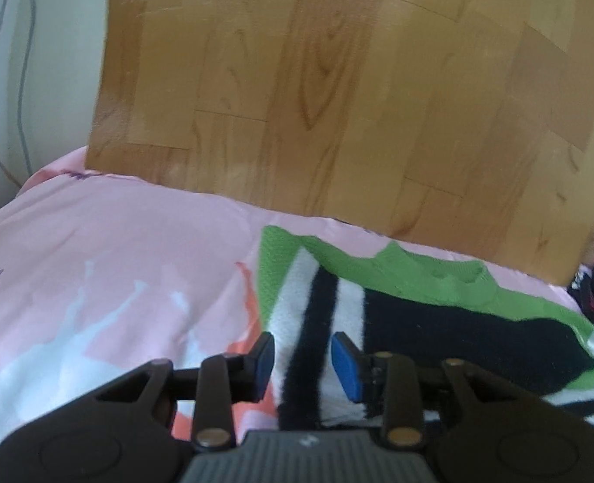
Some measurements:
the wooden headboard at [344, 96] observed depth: 329 mm
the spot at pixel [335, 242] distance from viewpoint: 336 mm
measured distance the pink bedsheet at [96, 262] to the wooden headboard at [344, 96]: 291 mm
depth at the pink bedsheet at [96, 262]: 216 mm
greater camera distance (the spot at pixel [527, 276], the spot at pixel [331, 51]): the spot at pixel [527, 276]
